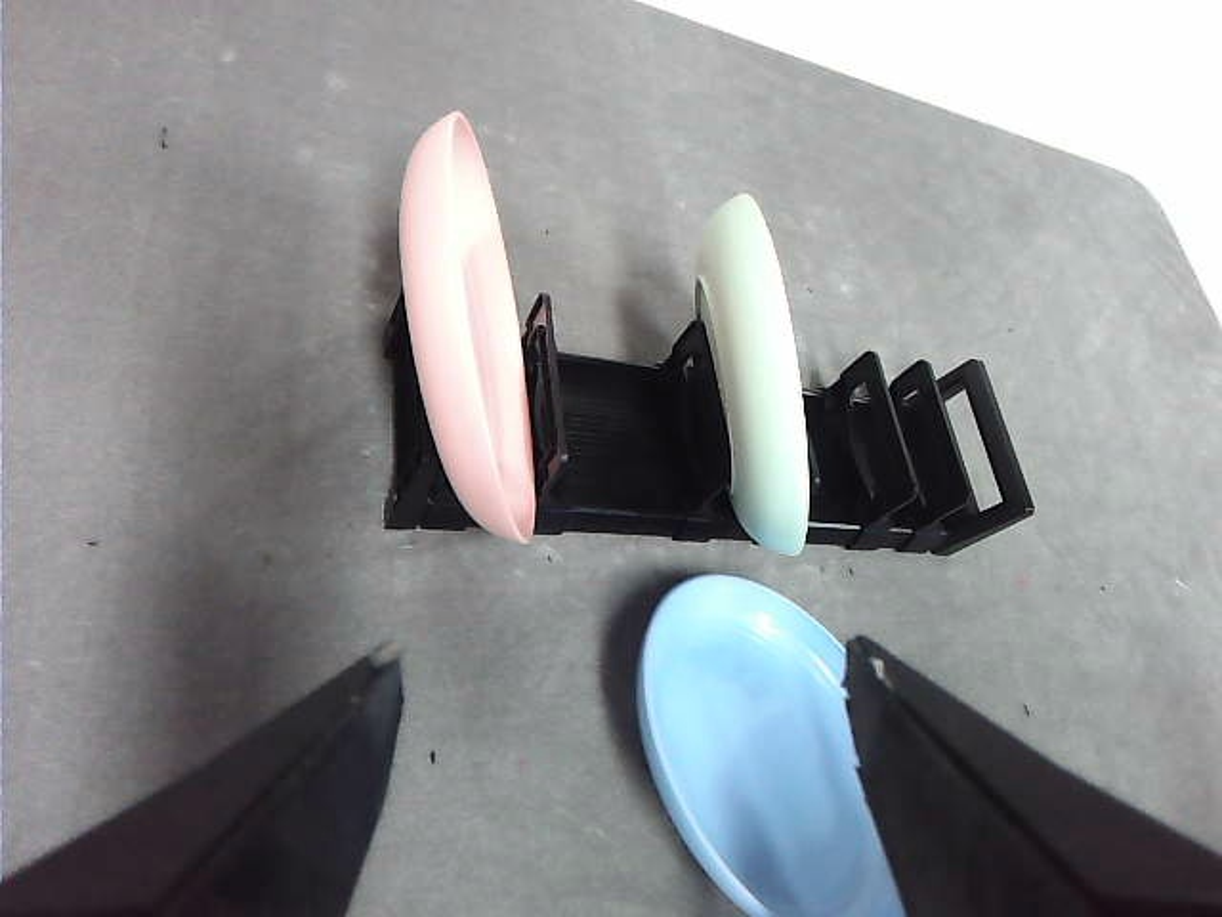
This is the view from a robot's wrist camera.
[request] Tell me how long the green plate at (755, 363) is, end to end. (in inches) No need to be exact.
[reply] 7 inches.
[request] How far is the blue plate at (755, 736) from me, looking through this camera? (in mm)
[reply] 487 millimetres.
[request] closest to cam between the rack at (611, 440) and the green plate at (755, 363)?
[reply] The green plate.
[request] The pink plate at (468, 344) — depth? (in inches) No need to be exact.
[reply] 13 inches.
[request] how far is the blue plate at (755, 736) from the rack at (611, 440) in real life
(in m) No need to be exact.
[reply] 0.19 metres.
